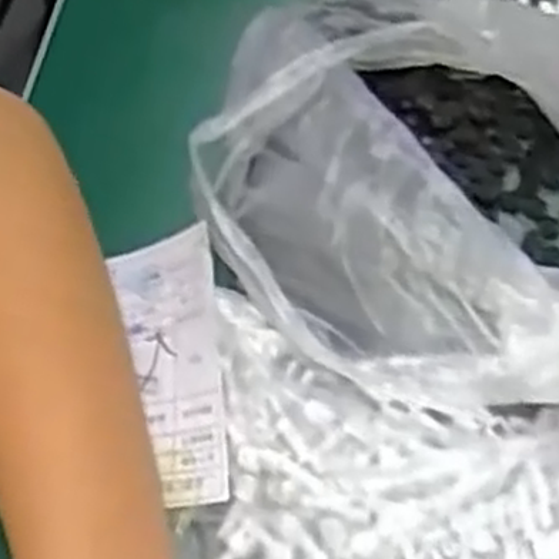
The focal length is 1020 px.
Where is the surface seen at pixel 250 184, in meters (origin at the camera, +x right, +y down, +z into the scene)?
(-0.012, -0.039, 0.419)

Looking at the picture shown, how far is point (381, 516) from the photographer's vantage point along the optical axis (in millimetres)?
338

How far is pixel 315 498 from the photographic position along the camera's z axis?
0.342 m

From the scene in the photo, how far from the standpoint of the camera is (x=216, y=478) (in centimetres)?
35.6

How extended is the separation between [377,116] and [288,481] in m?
0.153

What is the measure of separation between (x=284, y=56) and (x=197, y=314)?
11.8cm

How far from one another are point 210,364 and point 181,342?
0.79 inches

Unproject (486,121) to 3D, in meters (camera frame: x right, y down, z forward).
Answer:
(0.092, -0.070, 0.453)

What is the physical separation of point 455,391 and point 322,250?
0.081m

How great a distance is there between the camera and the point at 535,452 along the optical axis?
1.106ft

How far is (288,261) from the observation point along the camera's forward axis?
0.392 meters

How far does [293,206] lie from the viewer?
1.299ft

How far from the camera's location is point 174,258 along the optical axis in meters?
0.394

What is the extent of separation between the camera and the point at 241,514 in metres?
0.351

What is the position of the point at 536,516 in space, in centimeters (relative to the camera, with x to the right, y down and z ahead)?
(8.5, 7.8, 33.5)

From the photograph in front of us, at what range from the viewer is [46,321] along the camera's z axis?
347mm

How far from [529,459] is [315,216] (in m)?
0.120

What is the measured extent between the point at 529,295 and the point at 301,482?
0.346ft
